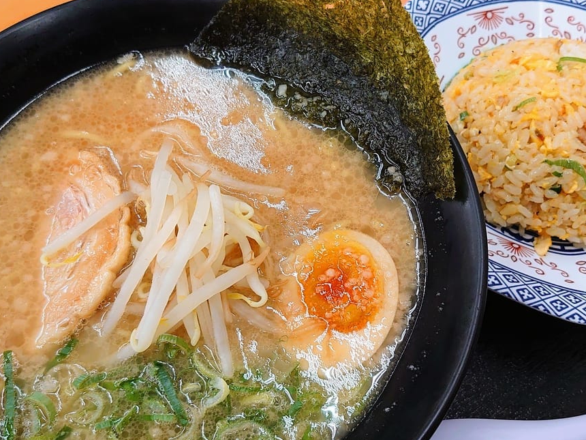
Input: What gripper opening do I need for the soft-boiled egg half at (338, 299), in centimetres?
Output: roughly 4.0 cm
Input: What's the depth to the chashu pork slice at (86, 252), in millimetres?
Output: It's 263 mm away.
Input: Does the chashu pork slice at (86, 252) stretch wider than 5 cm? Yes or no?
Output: No
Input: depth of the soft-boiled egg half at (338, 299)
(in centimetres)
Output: It's about 26.1 cm away.
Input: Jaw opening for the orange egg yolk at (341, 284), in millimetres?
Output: roughly 33 mm
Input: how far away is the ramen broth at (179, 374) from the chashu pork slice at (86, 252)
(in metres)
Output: I'd say 0.055 m.
